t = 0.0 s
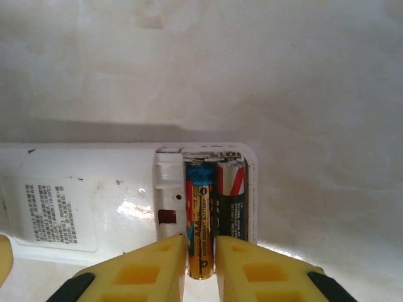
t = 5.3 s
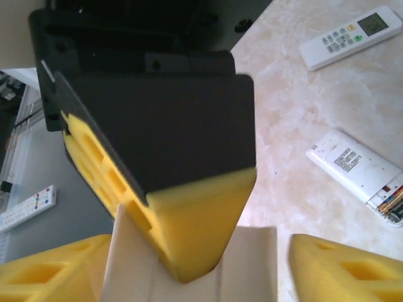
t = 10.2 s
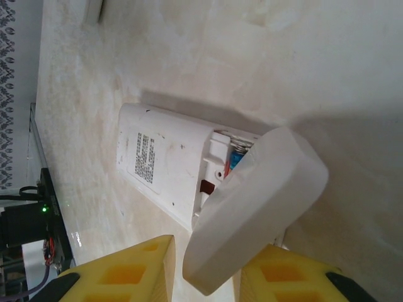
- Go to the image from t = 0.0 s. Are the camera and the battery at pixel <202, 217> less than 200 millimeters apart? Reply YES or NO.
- YES
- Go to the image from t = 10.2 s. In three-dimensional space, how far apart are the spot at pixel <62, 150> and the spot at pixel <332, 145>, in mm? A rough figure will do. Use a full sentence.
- The direct distance between the spot at pixel <62, 150> and the spot at pixel <332, 145> works out to 377 millimeters.
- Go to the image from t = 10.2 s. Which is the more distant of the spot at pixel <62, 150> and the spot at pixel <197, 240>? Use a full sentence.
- Comparing the spot at pixel <197, 240> and the spot at pixel <62, 150>, the more distant object is the spot at pixel <62, 150>.
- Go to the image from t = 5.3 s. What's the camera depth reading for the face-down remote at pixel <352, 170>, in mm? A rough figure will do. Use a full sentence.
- The image puts the face-down remote at pixel <352, 170> at a depth of 291 millimeters.
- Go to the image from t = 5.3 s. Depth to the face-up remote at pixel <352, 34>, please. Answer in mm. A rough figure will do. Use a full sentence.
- From where the picture was taken, the face-up remote at pixel <352, 34> is about 370 millimeters away.
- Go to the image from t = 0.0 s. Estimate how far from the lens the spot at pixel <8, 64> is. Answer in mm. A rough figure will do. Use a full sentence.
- Along the camera's viewing axis, the spot at pixel <8, 64> is 111 millimeters out.
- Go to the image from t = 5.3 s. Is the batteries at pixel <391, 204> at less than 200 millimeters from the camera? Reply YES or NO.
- NO
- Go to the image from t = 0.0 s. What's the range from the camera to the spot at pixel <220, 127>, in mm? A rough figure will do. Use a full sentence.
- The camera sees the spot at pixel <220, 127> at a depth of 94 millimeters.
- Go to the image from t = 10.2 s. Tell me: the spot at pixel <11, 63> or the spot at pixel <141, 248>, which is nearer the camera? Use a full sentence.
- Comparing the spot at pixel <11, 63> and the spot at pixel <141, 248>, the smaller distance from the camera belongs to the spot at pixel <141, 248>.
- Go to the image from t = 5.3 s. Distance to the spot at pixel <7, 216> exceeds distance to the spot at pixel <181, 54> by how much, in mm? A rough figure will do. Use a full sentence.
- Compared with the spot at pixel <181, 54>, the spot at pixel <7, 216> is farther from the lens by 524 millimeters.
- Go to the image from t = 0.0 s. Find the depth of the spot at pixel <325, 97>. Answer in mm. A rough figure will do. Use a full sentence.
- The spot at pixel <325, 97> is at a depth of 84 millimeters.
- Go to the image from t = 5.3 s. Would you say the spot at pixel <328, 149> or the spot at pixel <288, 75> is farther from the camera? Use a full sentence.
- Between the spot at pixel <328, 149> and the spot at pixel <288, 75>, the one lying at greater depth is the spot at pixel <288, 75>.
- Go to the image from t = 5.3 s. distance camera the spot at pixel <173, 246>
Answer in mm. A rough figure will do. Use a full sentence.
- The estimated depth of the spot at pixel <173, 246> from the camera is 68 millimeters.
